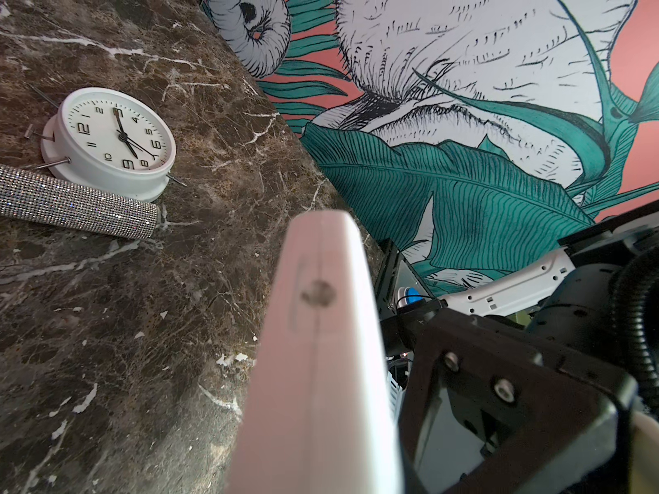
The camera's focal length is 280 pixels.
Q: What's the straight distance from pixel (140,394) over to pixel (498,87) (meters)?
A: 0.706
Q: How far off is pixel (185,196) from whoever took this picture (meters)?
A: 0.373
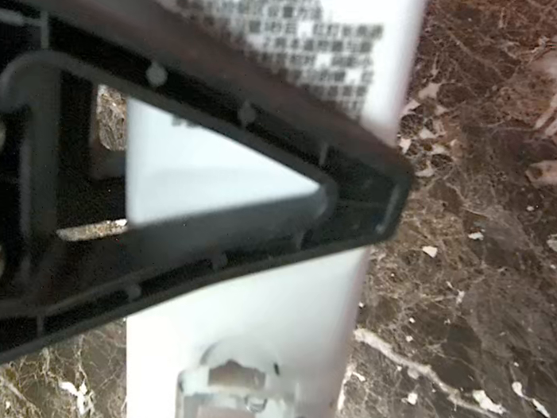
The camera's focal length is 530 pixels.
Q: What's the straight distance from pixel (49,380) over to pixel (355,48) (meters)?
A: 0.305
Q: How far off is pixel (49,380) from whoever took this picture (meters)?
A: 0.322
